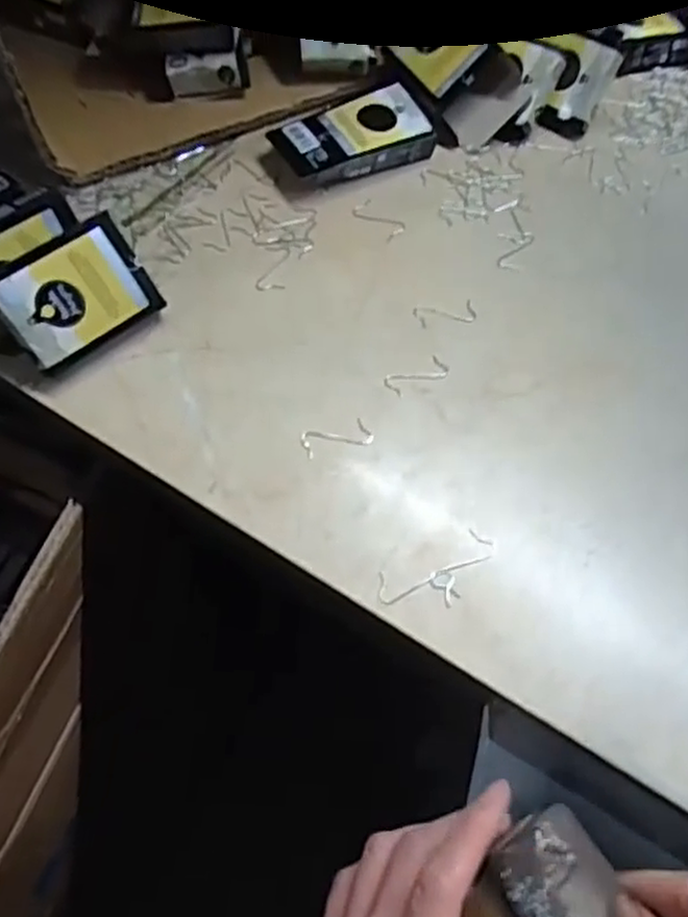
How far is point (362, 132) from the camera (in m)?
0.47
